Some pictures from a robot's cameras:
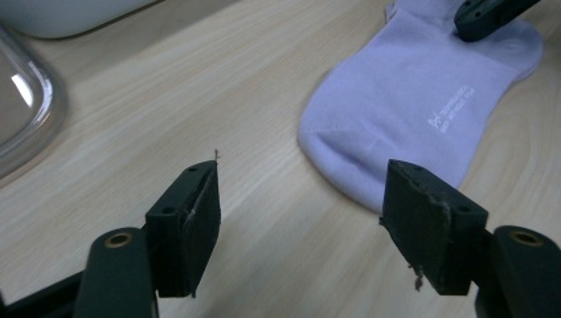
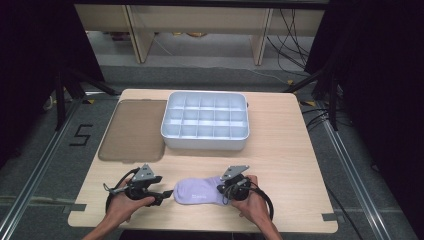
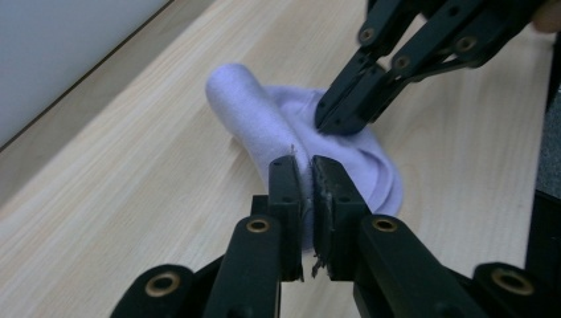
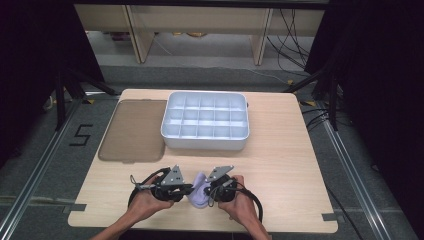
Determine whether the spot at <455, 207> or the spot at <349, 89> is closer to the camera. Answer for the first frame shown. spot at <455, 207>
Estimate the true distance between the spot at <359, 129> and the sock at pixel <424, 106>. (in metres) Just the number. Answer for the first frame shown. 0.045
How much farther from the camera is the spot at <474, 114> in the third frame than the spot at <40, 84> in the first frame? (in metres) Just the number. 0.040
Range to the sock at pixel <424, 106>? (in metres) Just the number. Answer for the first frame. 0.158
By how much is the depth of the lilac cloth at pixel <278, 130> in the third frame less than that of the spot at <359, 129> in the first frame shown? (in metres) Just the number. 0.047
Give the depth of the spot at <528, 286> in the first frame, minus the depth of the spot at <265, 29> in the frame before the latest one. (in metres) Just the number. -0.168
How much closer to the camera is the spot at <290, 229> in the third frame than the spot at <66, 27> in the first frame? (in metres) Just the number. 0.081
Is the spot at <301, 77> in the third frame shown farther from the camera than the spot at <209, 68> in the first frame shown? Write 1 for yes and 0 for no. 1
